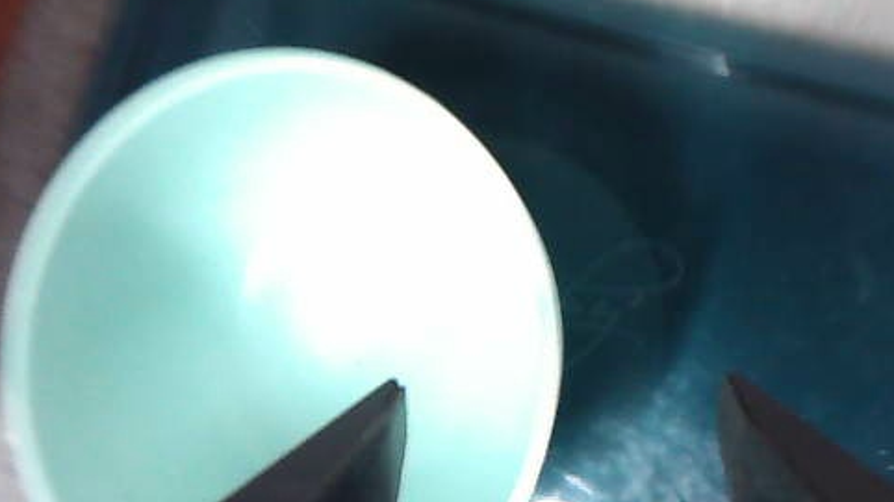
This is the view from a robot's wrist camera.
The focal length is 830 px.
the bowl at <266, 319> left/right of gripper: Left.
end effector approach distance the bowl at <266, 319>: 8.8 cm.
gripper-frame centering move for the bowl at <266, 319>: 7.7 cm left / 3.4 cm down.
